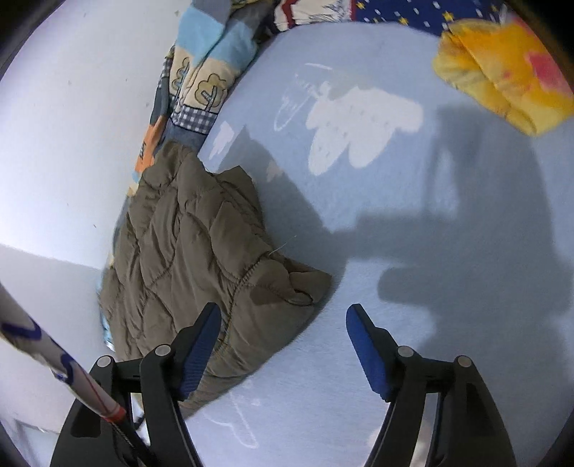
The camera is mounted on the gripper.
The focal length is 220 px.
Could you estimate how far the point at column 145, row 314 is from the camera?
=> 7.6in
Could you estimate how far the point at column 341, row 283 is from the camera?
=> 6.4in
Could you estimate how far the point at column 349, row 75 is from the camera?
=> 7.6in
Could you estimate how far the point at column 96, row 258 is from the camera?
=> 41.3in
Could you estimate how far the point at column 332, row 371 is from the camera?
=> 6.0in
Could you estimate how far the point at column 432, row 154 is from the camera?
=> 4.9in
